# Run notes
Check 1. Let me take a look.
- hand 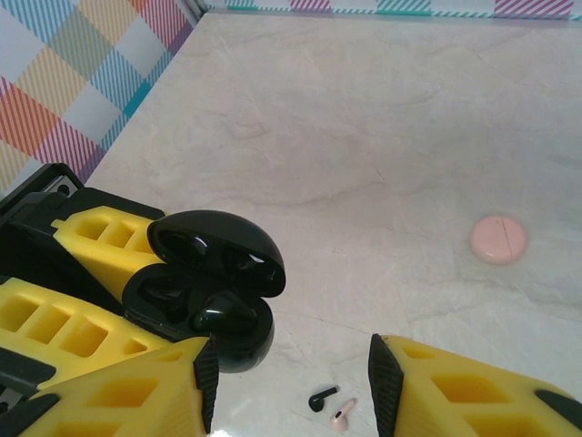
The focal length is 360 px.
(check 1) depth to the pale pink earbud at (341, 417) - 35.1 cm
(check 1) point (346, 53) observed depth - 55.9 cm
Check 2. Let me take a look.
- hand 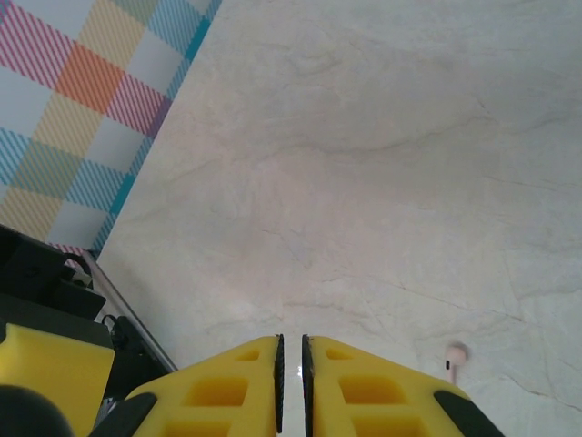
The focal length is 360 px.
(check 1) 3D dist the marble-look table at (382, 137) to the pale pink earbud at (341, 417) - 33.4 cm
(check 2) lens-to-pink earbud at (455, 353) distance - 30.5 cm
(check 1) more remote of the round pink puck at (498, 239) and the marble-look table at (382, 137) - the marble-look table
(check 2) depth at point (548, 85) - 31.6 cm
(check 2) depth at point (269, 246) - 45.2 cm
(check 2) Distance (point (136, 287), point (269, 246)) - 27.6 cm
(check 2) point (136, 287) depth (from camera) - 58.9 cm
